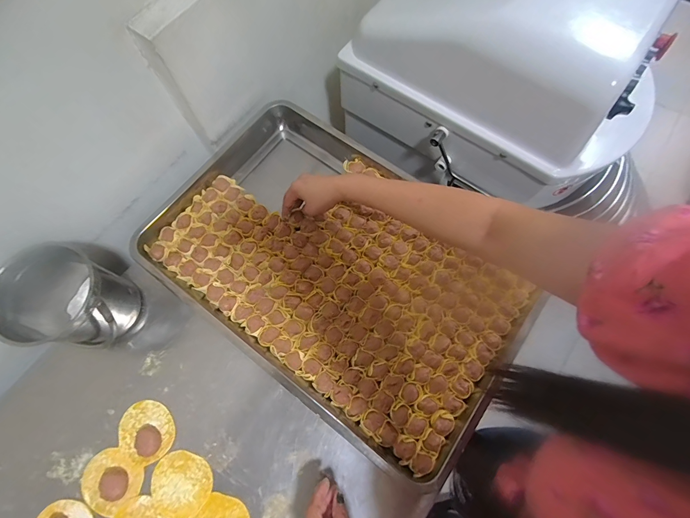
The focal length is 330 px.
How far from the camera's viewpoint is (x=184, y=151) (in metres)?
0.584

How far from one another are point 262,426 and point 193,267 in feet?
0.892

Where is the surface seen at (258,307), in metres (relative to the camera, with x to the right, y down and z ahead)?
(-0.136, 0.076, 0.513)

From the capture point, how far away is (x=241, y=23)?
1.681ft

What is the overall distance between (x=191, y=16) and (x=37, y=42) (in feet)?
0.645

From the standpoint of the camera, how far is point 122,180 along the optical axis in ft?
1.788

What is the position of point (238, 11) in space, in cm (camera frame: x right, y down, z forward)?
(-16.1, -37.5, 49.5)

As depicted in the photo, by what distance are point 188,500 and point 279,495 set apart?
0.415 ft

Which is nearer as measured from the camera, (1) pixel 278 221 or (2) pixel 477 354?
(2) pixel 477 354

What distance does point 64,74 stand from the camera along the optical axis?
1.471 ft

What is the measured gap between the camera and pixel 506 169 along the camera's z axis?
1.887ft

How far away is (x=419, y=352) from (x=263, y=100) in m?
0.546

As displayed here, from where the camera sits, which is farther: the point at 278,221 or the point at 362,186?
the point at 278,221

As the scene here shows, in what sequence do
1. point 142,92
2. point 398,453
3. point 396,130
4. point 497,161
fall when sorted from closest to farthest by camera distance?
point 398,453 → point 142,92 → point 497,161 → point 396,130

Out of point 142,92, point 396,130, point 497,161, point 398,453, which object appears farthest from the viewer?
point 396,130

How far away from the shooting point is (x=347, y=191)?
467 mm

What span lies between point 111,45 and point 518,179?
65.6 centimetres

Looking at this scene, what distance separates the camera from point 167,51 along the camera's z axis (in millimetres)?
429

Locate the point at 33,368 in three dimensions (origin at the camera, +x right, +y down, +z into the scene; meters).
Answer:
(-0.514, 0.180, 0.538)

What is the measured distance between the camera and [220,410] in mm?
495

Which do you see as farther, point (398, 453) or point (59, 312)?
point (59, 312)

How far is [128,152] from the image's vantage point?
0.533 meters

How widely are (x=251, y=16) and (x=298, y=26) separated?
13.0 cm
